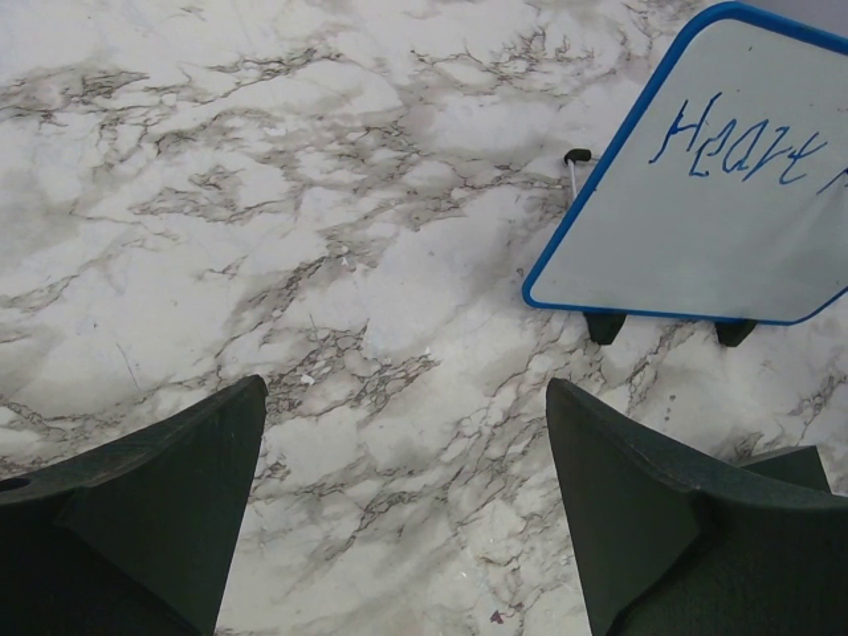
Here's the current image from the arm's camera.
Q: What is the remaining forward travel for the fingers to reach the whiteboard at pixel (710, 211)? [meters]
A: about 0.190 meters
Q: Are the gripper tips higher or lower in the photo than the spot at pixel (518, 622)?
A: higher
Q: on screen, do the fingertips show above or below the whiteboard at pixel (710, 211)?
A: below
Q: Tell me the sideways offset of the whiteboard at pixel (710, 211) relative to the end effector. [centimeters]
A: right 19.1 centimeters
